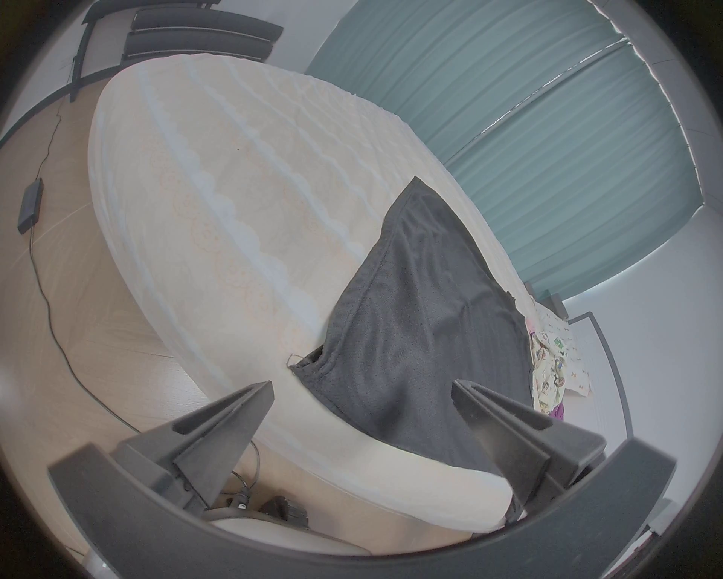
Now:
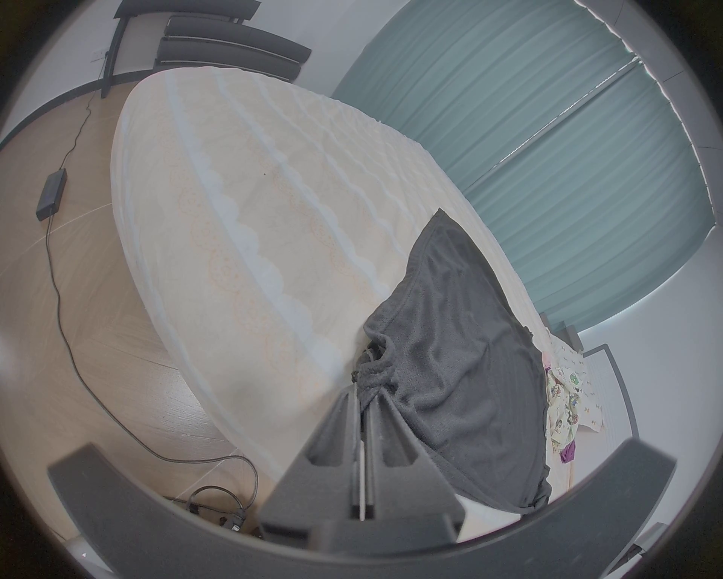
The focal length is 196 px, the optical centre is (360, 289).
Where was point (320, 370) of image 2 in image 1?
[298, 318]
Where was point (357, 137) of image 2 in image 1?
[331, 110]
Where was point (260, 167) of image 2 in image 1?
[234, 143]
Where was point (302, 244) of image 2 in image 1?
[276, 209]
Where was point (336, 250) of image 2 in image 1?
[309, 213]
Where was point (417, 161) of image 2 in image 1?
[395, 133]
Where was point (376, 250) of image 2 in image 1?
[349, 213]
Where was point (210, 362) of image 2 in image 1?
[196, 316]
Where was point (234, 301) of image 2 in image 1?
[215, 260]
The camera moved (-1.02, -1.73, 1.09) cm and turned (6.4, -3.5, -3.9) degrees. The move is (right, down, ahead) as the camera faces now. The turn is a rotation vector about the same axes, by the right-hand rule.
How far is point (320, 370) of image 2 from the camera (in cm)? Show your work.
In image 1: (298, 318)
Lens distortion: small
Corrected for the turn = (298, 318) rotated by (-6.4, 3.5, 3.9) degrees = (307, 336)
Shift in y = 336 - 370 = -34 px
Pixels from centre = 336 - 289 = 47 px
Depth = (focal length * move down - pixels from centre * move ahead) / shift = (196 * (-1.73) - 47 * 1.09) / (-34) = (-339.08 - 51.23) / (-34) = -390.31 / (-34) = 11.5 cm
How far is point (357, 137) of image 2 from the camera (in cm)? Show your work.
In image 1: (331, 110)
Lens distortion: too large to triangulate
Depth by eye ≈ 36.1 cm
